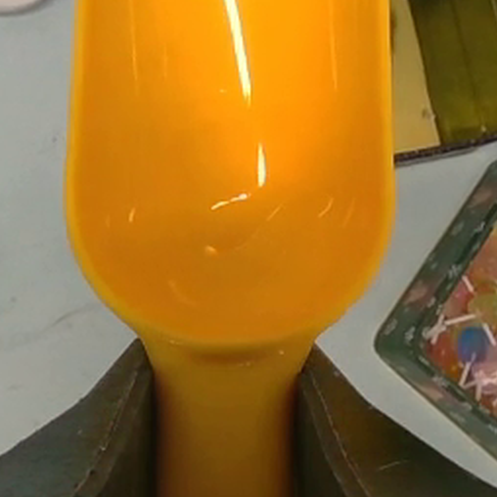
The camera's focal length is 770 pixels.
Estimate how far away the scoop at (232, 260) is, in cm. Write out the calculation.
Actual span ≈ 5.0 cm
Edge pixels: (77, 260), (380, 260)
Apparent span = 380 - 77 = 303 px
Depth = focal length · actual span / apparent span = 770 · 5.0 / 303 = 12.7 cm
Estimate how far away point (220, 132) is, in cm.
13.1
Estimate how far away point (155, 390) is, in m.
0.118
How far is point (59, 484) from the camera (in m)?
0.079
